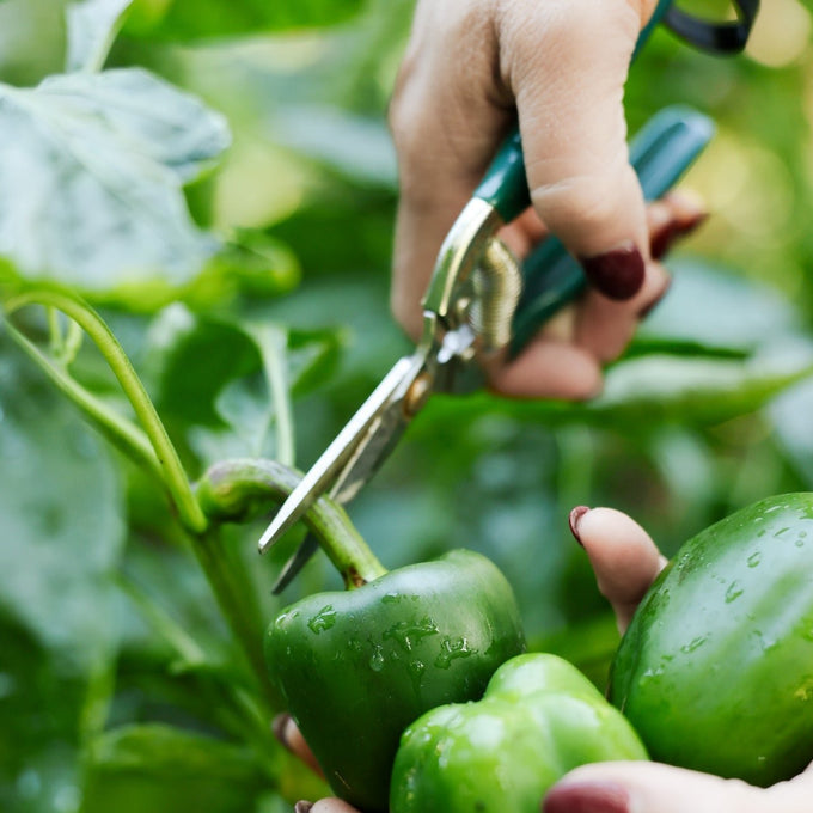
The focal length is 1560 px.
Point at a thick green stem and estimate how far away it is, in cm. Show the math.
Location: (271, 488)
Edge pixels: (209, 469), (384, 567)
Size in pixels = √((384 − 209)² + (567 − 469)²) = 201 px
Actual size ≈ 4.7 cm
Depth = focal length × actual size / size in pixels = 1560 × 4.7 / 201 = 36.5 cm
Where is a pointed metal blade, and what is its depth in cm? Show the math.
Location: (348, 447)
Edge pixels: (260, 550), (425, 354)
Size in pixels = √((425 − 260)² + (550 − 354)²) = 256 px
Actual size ≈ 6.2 cm
Depth = focal length × actual size / size in pixels = 1560 × 6.2 / 256 = 37.8 cm
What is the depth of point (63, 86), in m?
0.376
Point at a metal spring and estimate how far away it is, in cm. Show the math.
Location: (495, 295)
Edge pixels: (490, 352), (499, 239)
Size in pixels = √((499 − 490)² + (352 − 239)²) = 113 px
Actual size ≈ 3.1 cm
Depth = focal length × actual size / size in pixels = 1560 × 3.1 / 113 = 42.8 cm
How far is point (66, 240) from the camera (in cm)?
34.0
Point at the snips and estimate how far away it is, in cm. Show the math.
Location: (475, 316)
Edge pixels: (260, 549), (672, 108)
Size in pixels = √((672 − 260)² + (549 − 108)²) = 604 px
Actual size ≈ 16.0 cm
Depth = focal length × actual size / size in pixels = 1560 × 16.0 / 604 = 41.3 cm
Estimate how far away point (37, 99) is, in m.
0.366
